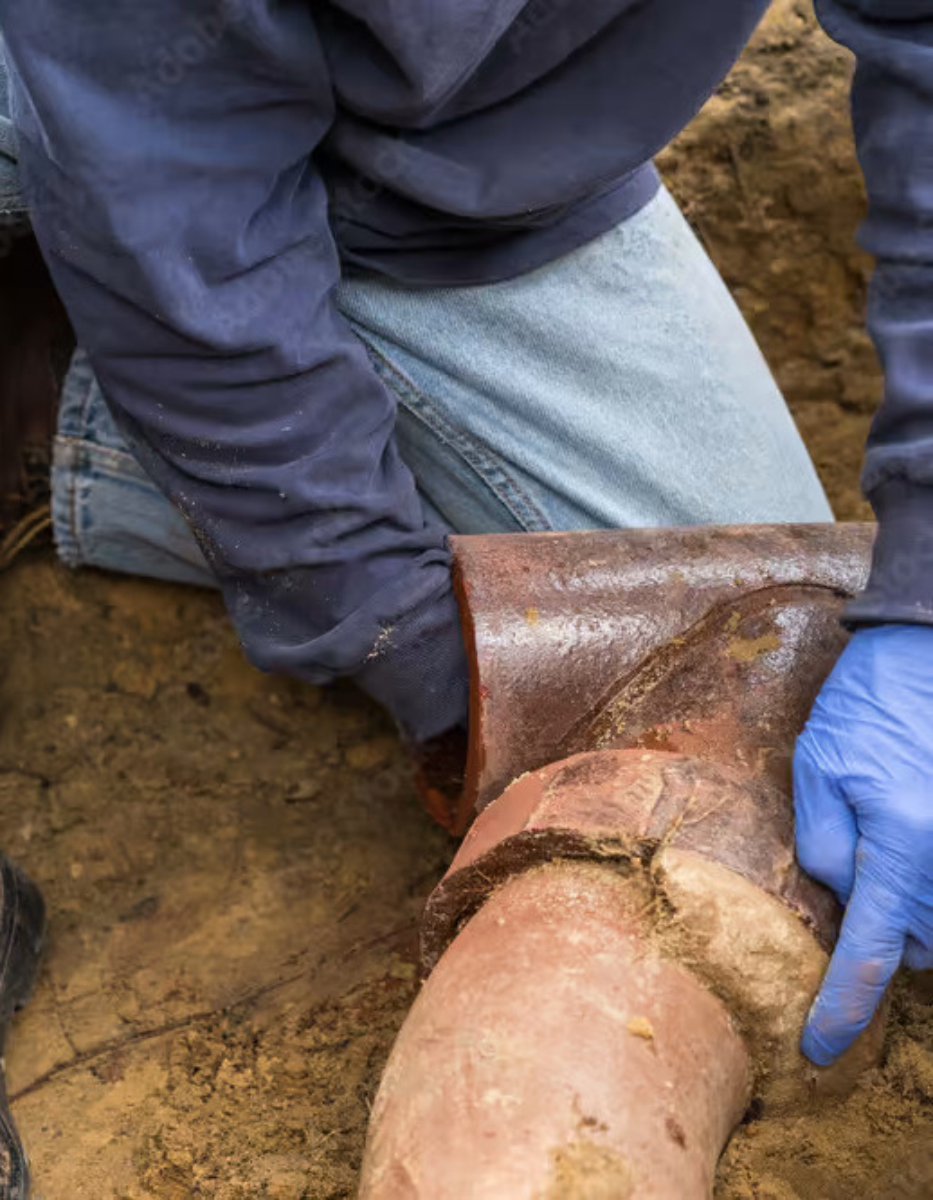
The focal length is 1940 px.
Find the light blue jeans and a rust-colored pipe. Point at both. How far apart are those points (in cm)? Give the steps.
Light blue jeans: at (517, 408), depth ≈ 114.3 cm
Rust-colored pipe: at (620, 872), depth ≈ 87.8 cm
Gap in the image plane ≈ 24.0 cm
Depth gap = 114.3 - 87.8 = 26.5 cm
Distance = √(gap in the image plane² + depth gap²) = √(24.0² + 26.5²) = 35.8 cm
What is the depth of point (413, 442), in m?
1.157
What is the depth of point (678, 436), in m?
1.183
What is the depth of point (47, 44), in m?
0.924
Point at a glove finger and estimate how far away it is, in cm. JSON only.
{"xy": [856, 970], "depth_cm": 88.0}
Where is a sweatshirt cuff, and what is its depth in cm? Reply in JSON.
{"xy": [422, 671], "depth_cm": 104.8}
